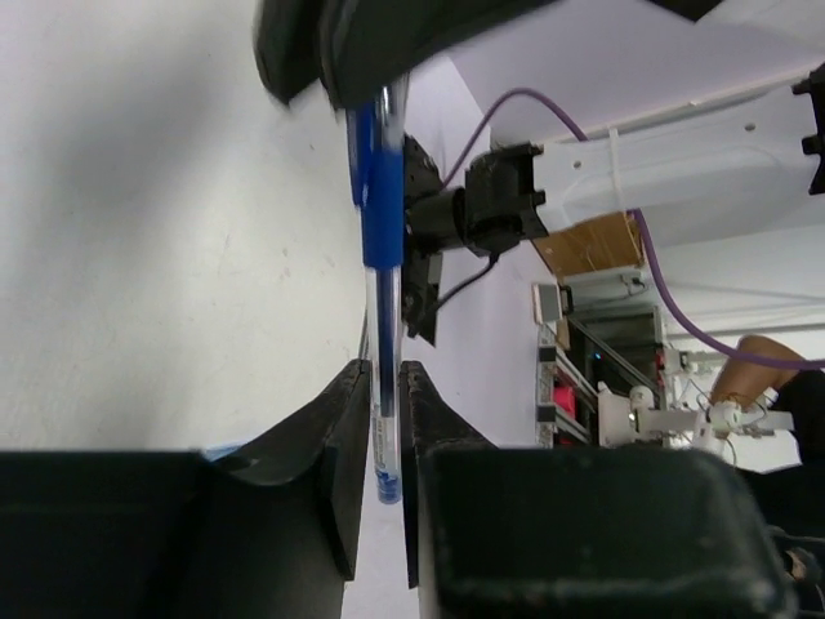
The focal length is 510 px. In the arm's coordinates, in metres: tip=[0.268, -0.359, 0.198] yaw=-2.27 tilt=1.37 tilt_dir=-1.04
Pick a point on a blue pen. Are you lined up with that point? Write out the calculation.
Blue pen: pixel (374, 125)
Going straight down, the gripper lands at: (72, 404)
Gap right in the image ≈ -0.057 m, ignoring height (the point only appears right of the landing spot because of the viewpoint)
Gap up in the image ≈ 0.034 m
Image right, in the arm's axes = (cos(yaw), sin(yaw)) = (cos(-2.27), sin(-2.27)) = (-0.644, -0.765)
Image up, in the arm's axes = (-sin(yaw), cos(yaw)) = (0.765, -0.644)
Move = gap right × image right + gap up × image up = -0.057 × (-0.644, -0.765) + 0.034 × (0.765, -0.644) = (0.063, 0.022) m
Target = tip + move = (0.268, -0.359) + (0.063, 0.022) = (0.331, -0.337) m
Length of the move = √(0.063² + 0.022²) = 0.067 m
Lined up (within 0.02 m)? 0.067 ≥ 0.02, so no
